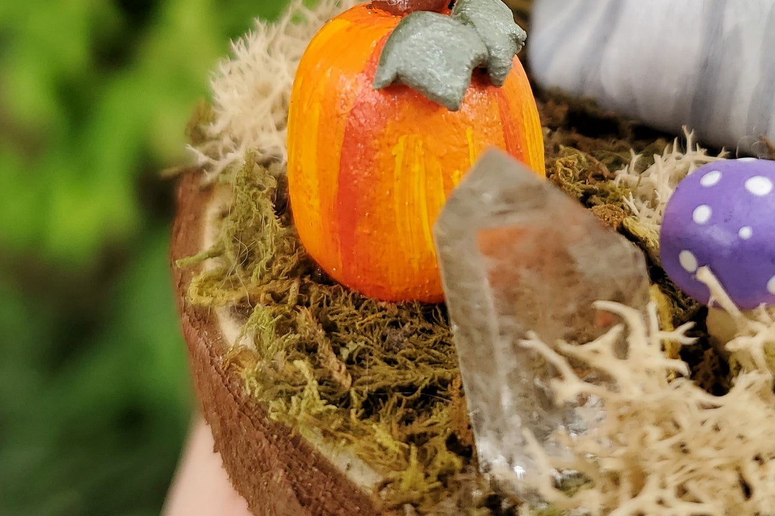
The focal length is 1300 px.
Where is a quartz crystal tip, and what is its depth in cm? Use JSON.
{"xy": [523, 294], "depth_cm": 7.8}
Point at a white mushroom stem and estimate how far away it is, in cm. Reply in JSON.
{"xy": [734, 316], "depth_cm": 8.0}
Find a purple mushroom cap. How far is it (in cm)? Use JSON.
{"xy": [747, 230], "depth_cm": 7.9}
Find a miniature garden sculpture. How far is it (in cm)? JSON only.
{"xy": [403, 117], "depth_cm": 8.9}
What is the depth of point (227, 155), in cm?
11.0
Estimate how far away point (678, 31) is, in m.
0.108
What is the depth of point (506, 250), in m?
0.077
